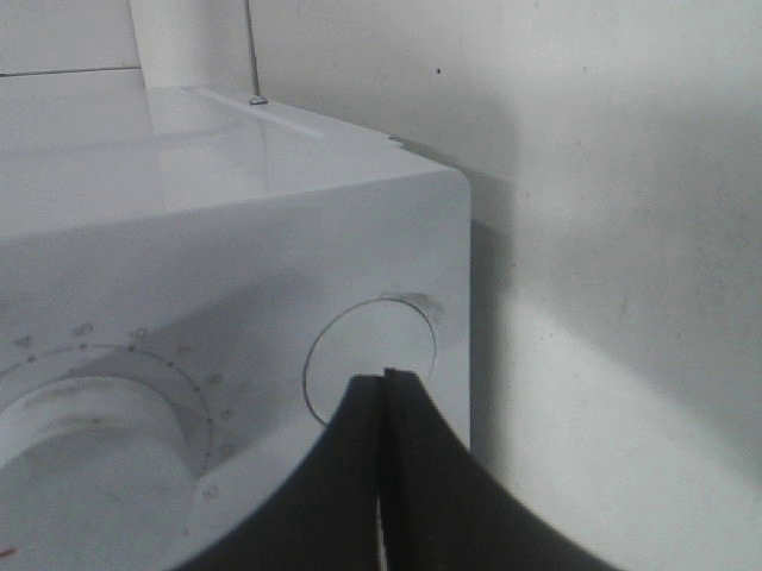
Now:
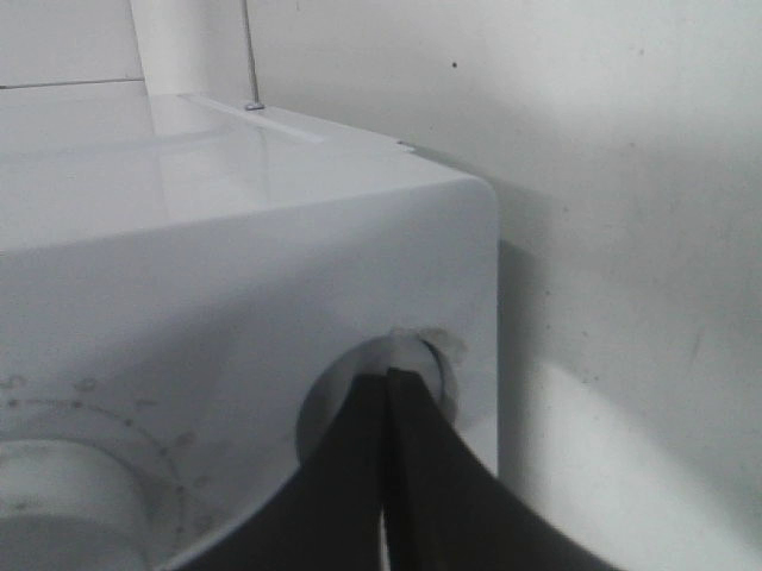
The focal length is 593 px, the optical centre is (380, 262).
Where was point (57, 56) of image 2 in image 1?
[56, 44]
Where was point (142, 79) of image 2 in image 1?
[138, 67]
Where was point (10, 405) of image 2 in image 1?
[81, 348]
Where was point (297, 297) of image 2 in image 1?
[304, 266]
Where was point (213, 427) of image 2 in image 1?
[237, 370]
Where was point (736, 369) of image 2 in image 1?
[653, 321]
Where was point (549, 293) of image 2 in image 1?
[515, 266]
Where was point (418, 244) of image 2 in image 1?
[403, 223]
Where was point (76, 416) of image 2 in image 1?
[131, 358]
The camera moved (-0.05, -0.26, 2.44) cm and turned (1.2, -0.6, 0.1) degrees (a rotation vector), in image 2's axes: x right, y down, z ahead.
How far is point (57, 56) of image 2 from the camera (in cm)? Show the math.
Match in image 1: (56, 44)
Lens distortion: small
Without the rotation = (56, 44) rotated by (-1.2, 0.6, -0.1) degrees = (66, 60)
Shift in x = 66 - 57 = 9 px, too small to triangulate
Depth ≈ 78.8 cm
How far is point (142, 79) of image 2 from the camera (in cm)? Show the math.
Match in image 1: (138, 67)
Lens distortion: small
Without the rotation = (138, 67) rotated by (-1.2, 0.6, -0.1) degrees = (146, 82)
Shift in x = 146 - 142 = 4 px, too small to triangulate
Depth ≈ 83.5 cm
